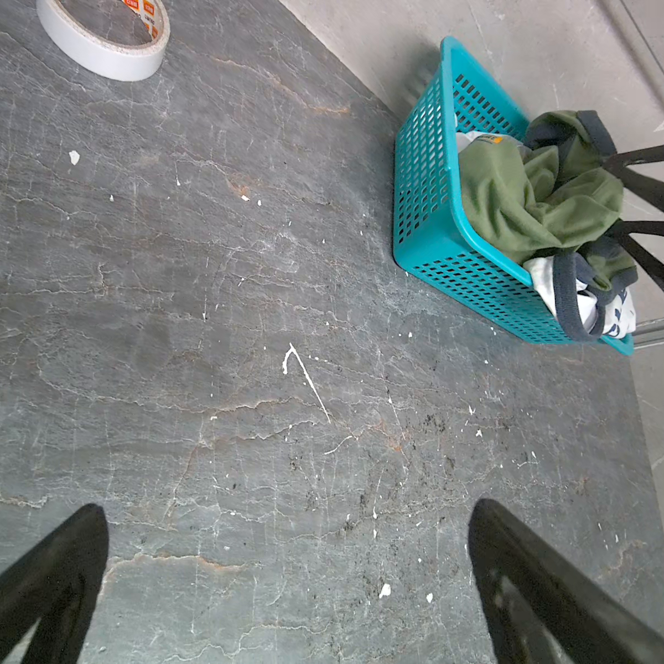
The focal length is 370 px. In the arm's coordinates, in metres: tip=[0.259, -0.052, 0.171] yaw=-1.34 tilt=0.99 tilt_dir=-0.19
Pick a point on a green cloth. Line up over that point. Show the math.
Green cloth: pixel (528, 213)
Where the gripper would land: (142, 509)
Error right in the image ≈ 0.279 m
Error up in the image ≈ 0.225 m
Image right, in the arm's axes = (cos(yaw), sin(yaw)) = (cos(-1.34), sin(-1.34)) = (0.229, -0.973)
Image up, in the arm's axes = (-sin(yaw), cos(yaw)) = (0.973, 0.229)
Move = error right · image right + error up · image up = 0.279 · (0.229, -0.973) + 0.225 · (0.973, 0.229) = (0.283, -0.220) m
New position = tip + move = (0.259, -0.052) + (0.283, -0.220) = (0.542, -0.272) m
Length of the move = √(0.283² + (-0.220)²) = 0.358 m
Already lined up (within 0.02 m)? 0.358 ≥ 0.02, so no
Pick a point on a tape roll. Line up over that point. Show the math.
Tape roll: pixel (115, 61)
Where the gripper would land: (142, 509)
Error right in the image ≈ -0.066 m
Error up in the image ≈ 0.287 m
Image right, in the arm's axes = (cos(yaw), sin(yaw)) = (cos(-1.34), sin(-1.34)) = (0.229, -0.973)
Image up, in the arm's axes = (-sin(yaw), cos(yaw)) = (0.973, 0.229)
Move = error right · image right + error up · image up = -0.066 · (0.229, -0.973) + 0.287 · (0.973, 0.229) = (0.264, 0.130) m
New position = tip + move = (0.259, -0.052) + (0.264, 0.130) = (0.523, 0.078) m
Length of the move = √(0.264² + 0.130²) = 0.294 m
Already lined up (within 0.02 m)? 0.294 ≥ 0.02, so no
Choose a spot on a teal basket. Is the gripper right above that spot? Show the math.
Teal basket: pixel (440, 250)
Where the gripper would land: (142, 509)
Error right in the image ≈ 0.230 m
Error up in the image ≈ 0.206 m
Image right, in the arm's axes = (cos(yaw), sin(yaw)) = (cos(-1.34), sin(-1.34)) = (0.229, -0.973)
Image up, in the arm's axes = (-sin(yaw), cos(yaw)) = (0.973, 0.229)
Move = error right · image right + error up · image up = 0.230 · (0.229, -0.973) + 0.206 · (0.973, 0.229) = (0.253, -0.177) m
New position = tip + move = (0.259, -0.052) + (0.253, -0.177) = (0.512, -0.229) m
Length of the move = √(0.253² + (-0.177)²) = 0.309 m
Lined up (within 0.02 m)? 0.309 ≥ 0.02, so no
